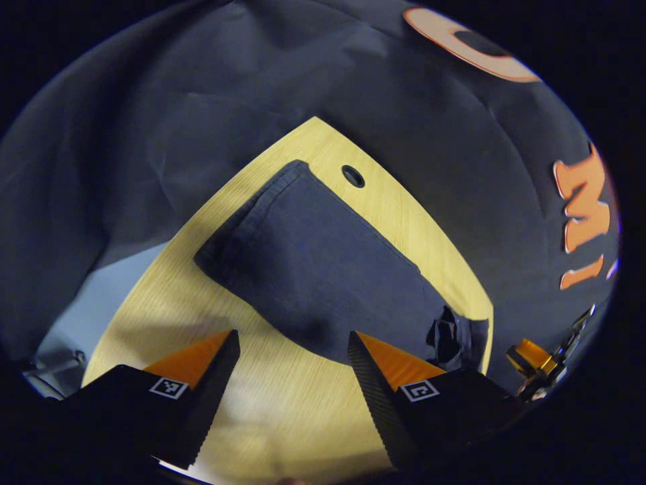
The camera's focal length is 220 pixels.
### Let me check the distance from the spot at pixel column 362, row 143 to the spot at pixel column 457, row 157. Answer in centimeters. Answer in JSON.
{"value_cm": 18.0}

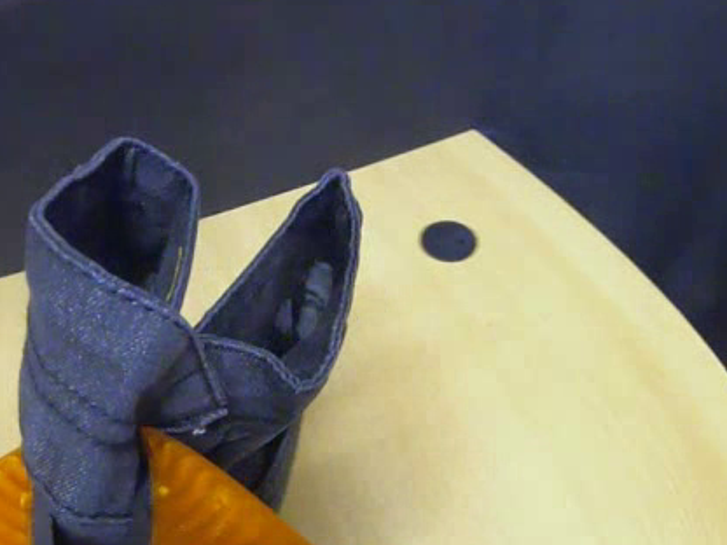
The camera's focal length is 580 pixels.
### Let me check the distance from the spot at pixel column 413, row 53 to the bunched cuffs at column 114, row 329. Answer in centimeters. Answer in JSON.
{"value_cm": 46.7}

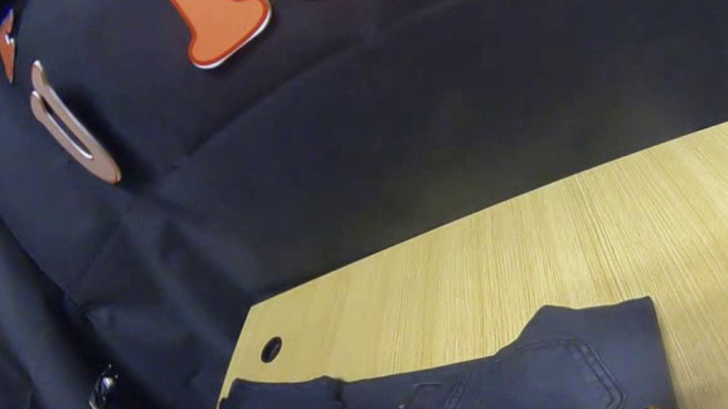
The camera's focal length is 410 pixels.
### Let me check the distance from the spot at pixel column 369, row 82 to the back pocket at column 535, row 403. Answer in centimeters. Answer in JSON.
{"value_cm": 38.4}

